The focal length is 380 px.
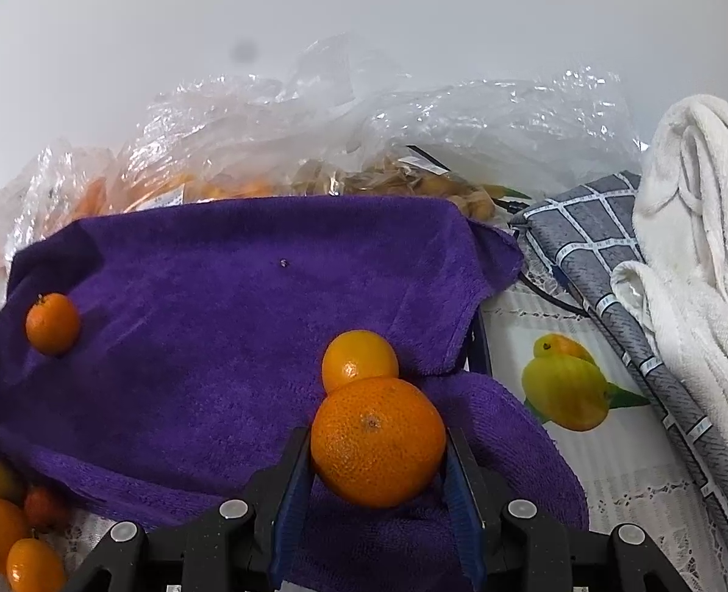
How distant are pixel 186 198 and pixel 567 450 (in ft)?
1.036

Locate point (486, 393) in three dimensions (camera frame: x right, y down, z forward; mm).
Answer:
(45, 35, 128)

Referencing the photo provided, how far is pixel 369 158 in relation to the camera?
26.3 centimetres

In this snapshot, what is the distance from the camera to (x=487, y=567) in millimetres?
56

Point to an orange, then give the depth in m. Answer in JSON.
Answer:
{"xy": [378, 441], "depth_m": 0.094}

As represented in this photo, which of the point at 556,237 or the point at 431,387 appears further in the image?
the point at 556,237

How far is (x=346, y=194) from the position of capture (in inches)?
10.76

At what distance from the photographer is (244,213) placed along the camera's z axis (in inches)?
10.08

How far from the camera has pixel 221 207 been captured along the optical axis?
0.257 m

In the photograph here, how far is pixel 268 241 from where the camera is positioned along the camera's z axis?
0.851 ft

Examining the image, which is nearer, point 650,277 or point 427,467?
point 427,467

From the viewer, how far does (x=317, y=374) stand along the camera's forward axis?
0.175 metres

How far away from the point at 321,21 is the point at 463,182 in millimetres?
198

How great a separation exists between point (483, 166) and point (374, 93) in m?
0.103

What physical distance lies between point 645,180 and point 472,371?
22.6 centimetres

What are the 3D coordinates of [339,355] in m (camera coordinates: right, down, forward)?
(-0.010, 0.024, 0.150)

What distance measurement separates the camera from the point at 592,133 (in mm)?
193

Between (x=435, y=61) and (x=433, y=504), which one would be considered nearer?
(x=433, y=504)
